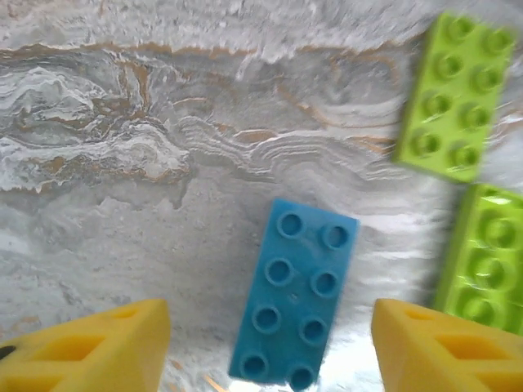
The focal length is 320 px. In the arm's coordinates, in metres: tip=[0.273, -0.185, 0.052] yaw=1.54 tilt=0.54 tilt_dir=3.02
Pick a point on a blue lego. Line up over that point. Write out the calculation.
Blue lego: at (292, 305)
Going straight down, the gripper lands at: (267, 304)
Error right in the picture ≈ 0.009 m
Error up in the picture ≈ 0.000 m
Picture right, in the arm's axes = (cos(yaw), sin(yaw)) = (cos(1.54), sin(1.54)) = (0.031, 1.000)
Picture up, in the arm's axes = (-sin(yaw), cos(yaw)) = (-1.000, 0.031)
Move = error right * picture right + error up * picture up = 0.009 * (0.031, 1.000) + 0.000 * (-1.000, 0.031) = (0.000, 0.009) m
New position = tip + move = (0.273, -0.185) + (0.000, 0.009) = (0.273, -0.176) m
Distance to move = sqrt(0.000^2 + 0.009^2) = 0.009 m
Lined up before moving (within 0.02 m)? 0.009 < 0.02, so yes
